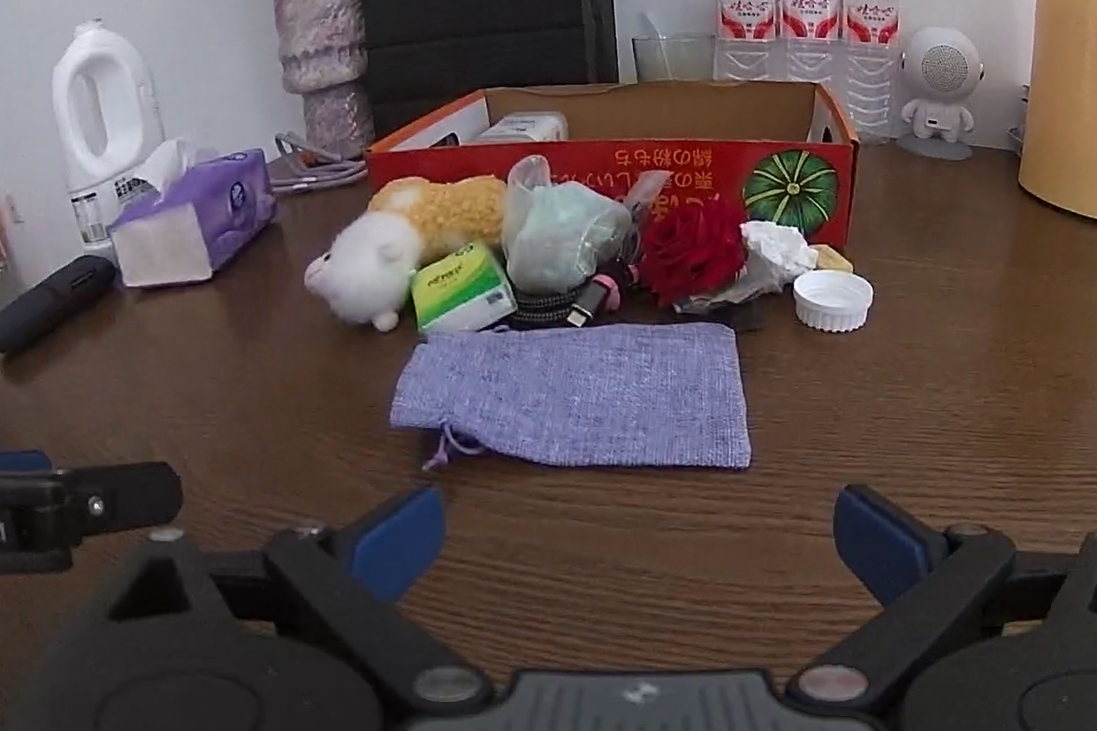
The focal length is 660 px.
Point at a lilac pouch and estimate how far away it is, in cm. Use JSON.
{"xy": [580, 395], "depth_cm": 26.9}
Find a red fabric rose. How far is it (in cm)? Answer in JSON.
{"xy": [694, 249], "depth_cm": 31.3}
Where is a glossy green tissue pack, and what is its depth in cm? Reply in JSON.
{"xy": [461, 286], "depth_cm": 32.5}
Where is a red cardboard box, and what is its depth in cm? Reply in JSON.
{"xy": [711, 170], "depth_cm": 38.5}
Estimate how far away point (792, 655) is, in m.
0.171
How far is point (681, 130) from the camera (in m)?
0.593
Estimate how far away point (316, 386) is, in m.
0.300
